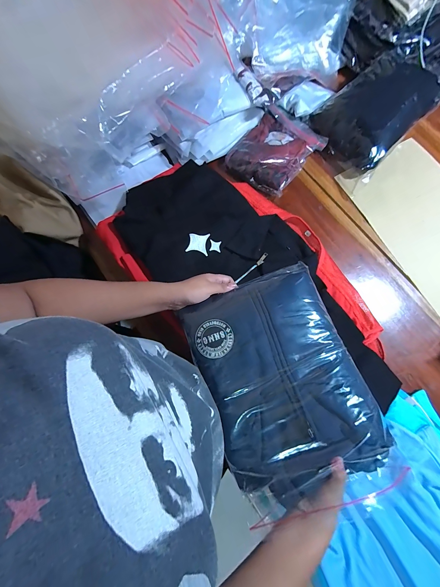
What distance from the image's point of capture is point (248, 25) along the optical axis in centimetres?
56.3

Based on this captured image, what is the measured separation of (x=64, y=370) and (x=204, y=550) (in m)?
0.167

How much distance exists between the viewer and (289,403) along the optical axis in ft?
1.253

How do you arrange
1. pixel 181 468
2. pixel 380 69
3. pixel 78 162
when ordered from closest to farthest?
pixel 181 468
pixel 78 162
pixel 380 69

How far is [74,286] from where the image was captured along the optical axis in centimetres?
39.5

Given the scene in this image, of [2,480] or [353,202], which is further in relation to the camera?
[353,202]

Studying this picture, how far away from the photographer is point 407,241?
60.2 cm

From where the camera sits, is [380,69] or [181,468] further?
[380,69]

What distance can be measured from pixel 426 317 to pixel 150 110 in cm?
74.8

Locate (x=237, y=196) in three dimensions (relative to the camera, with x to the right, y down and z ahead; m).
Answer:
(0.037, -0.213, 0.539)

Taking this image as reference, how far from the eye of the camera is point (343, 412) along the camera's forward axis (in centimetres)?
36.3

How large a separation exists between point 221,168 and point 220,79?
0.593 feet

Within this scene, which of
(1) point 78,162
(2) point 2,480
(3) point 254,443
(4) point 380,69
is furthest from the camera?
(4) point 380,69

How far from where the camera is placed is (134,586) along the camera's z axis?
145mm

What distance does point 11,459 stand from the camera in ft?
0.491

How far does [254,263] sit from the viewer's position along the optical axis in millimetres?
535

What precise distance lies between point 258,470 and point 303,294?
291 mm

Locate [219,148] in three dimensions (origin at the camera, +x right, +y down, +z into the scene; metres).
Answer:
(-0.001, -0.370, 0.628)

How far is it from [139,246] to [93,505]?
1.388 feet

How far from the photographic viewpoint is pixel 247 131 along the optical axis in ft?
2.117

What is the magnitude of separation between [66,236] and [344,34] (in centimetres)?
89.3

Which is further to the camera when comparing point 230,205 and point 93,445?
point 230,205

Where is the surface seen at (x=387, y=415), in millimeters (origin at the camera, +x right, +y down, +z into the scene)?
(308, 224, 453)
